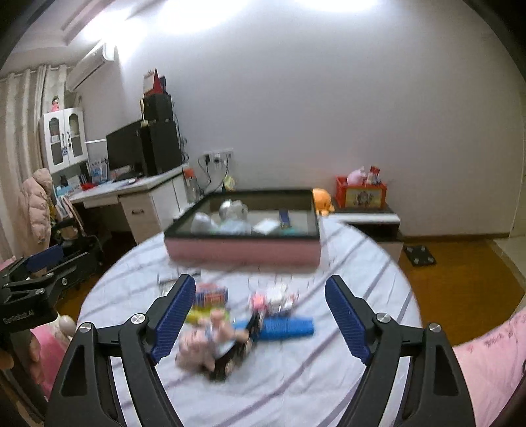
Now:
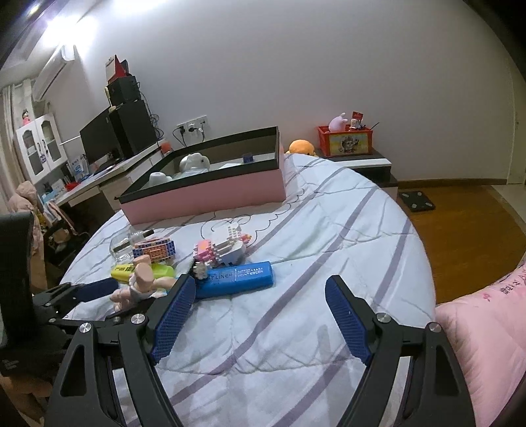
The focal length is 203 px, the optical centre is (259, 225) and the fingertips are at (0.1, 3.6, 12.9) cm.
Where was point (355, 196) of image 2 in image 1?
[373, 269]
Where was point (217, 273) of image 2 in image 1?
[271, 323]
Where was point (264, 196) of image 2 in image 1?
[303, 261]
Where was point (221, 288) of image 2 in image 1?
[274, 336]
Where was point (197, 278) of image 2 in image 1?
[259, 328]
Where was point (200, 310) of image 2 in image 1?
[257, 350]
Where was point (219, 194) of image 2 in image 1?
[266, 253]
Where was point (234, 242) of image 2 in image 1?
[285, 301]
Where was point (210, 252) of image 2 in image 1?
[264, 306]
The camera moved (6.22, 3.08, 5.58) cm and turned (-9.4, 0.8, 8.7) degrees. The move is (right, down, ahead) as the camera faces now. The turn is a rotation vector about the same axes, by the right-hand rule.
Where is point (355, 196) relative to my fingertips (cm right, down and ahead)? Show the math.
Same point in image 1: (373, 269)
Lens distortion: too large to triangulate
Estimated depth ≈ 22.8 cm
Right of the camera ≈ 11.8 cm
Down from the camera ≈ -3.5 cm
Offset = (right, down, depth) - fingertips = (11.8, -3.5, 22.8) - (0.1, 3.6, 12.9) = (11.7, -7.1, 9.9) cm
If I closed now, would that point be between the fingertips? no
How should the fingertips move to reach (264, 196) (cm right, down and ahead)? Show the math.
Same point in image 1: (303, 261)
Lens distortion: small
With the camera's turn undone = (303, 261) rotated by (9.4, -0.8, -8.7) degrees = (302, 221)
Shift in x = 302 - 264 = 38 px
Pixels from centre = 302 - 259 = 43 px
Depth = (focal length * move right - pixels from centre * move ahead) / shift = (203 * 6.22 - 43 * 5.58) / 38 = (1262.66 - 239.94) / 38 = 1022.72 / 38 = 26.9 cm
Right of the camera = (x - centre x) * depth / focal length = (264 - 259) * 26.9 / 203 = 0.7 cm
Down from the camera = (y - centre y) * depth / focal length = (196 - 225) * 26.9 / 203 = -3.8 cm
Offset = (right, down, depth) - fingertips = (0.7, -3.8, 26.9) - (0.1, 3.6, 12.9) = (0.6, -7.4, 14.0) cm
If I closed now, would that point be between the fingertips? no
